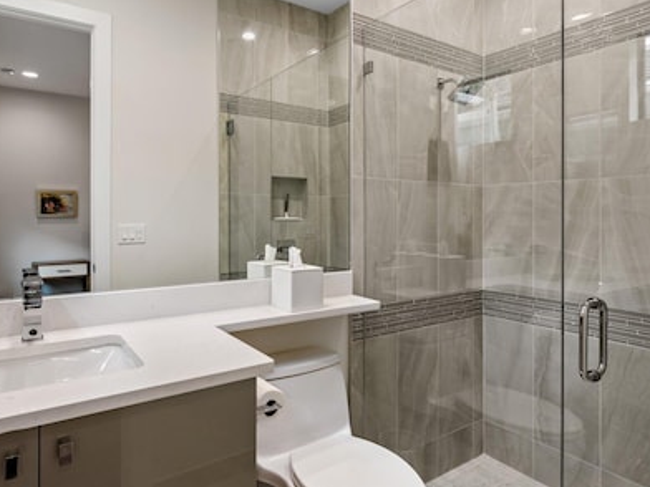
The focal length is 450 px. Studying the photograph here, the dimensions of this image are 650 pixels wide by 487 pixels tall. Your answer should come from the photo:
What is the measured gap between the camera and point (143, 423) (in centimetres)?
92

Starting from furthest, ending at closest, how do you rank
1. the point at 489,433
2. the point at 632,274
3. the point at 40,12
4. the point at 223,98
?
1. the point at 489,433
2. the point at 632,274
3. the point at 223,98
4. the point at 40,12

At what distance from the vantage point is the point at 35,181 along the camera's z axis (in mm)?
1245

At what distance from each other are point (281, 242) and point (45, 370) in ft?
2.99

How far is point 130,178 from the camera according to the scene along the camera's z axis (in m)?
1.39

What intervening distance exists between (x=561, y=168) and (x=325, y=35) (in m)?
1.16

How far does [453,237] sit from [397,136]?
0.56 metres

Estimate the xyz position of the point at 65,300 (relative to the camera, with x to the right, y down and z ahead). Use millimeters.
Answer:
(-770, 167, 1278)

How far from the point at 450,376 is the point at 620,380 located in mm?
651

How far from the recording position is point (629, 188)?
6.04ft

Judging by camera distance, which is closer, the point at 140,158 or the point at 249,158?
the point at 140,158

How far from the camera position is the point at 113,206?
1.37m

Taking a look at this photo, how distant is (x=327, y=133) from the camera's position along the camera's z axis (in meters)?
1.88

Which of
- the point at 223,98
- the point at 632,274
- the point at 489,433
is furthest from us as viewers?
the point at 489,433

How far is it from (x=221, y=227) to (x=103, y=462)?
0.88 metres

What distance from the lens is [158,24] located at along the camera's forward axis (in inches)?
55.8

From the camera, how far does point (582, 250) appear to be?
6.44ft

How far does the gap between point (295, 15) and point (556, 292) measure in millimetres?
1638

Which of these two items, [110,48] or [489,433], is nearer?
[110,48]

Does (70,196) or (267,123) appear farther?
(267,123)

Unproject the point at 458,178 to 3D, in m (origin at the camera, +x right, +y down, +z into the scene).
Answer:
(0.62, -0.31, 2.13)

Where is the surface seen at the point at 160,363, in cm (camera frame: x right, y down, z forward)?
(-39, 28, 103)

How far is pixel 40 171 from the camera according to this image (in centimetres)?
125
